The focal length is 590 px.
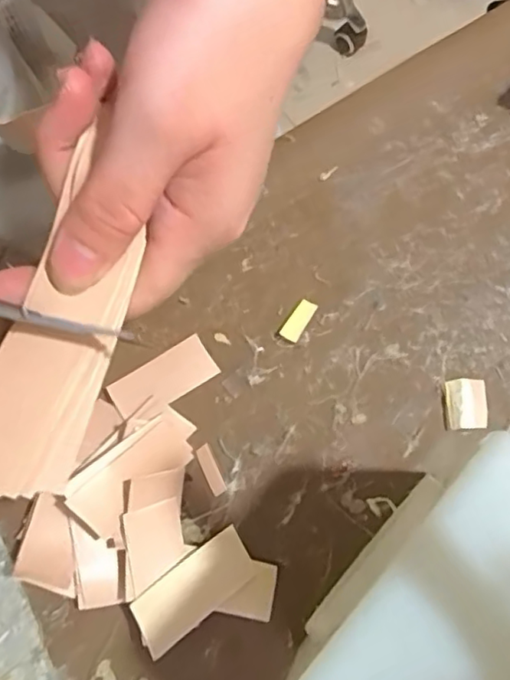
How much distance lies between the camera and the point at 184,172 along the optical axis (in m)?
0.17

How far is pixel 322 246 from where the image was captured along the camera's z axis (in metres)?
0.31

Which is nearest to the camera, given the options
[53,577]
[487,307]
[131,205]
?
[131,205]

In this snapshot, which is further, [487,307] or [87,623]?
[487,307]

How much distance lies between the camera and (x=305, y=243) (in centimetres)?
31.1

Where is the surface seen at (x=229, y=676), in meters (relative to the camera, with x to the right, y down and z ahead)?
(-0.010, 0.138, 0.253)

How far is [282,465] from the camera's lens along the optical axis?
10.94 inches

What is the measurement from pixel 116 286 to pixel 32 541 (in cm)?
13.5

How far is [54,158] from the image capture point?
0.19 m

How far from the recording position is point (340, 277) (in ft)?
0.99

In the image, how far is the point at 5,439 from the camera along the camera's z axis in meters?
0.17

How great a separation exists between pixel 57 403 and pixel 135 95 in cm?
9.1

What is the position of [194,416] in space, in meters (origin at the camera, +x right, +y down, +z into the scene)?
(-0.028, 0.036, 0.287)

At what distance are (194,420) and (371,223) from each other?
0.14m

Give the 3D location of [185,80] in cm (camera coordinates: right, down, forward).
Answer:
(-1.9, -7.0, 15.6)

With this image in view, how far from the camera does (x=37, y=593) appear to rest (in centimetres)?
27.2

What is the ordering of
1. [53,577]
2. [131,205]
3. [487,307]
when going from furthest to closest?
[487,307]
[53,577]
[131,205]

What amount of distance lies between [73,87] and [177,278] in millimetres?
66

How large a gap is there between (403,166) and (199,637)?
0.25 metres

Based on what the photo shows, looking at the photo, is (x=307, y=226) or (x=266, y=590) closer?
(x=266, y=590)

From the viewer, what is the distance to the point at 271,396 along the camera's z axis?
288 millimetres

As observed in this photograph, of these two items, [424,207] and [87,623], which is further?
[424,207]
